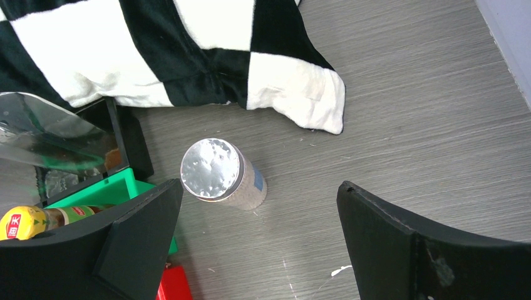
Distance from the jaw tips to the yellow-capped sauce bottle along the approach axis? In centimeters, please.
1.2 cm

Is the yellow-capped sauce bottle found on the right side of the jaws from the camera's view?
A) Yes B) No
B

